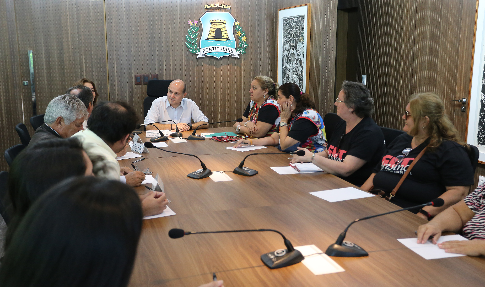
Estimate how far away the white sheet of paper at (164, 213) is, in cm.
180.9
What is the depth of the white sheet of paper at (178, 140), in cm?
389.6
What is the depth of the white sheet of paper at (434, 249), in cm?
145.5
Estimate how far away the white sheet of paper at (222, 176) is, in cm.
246.9
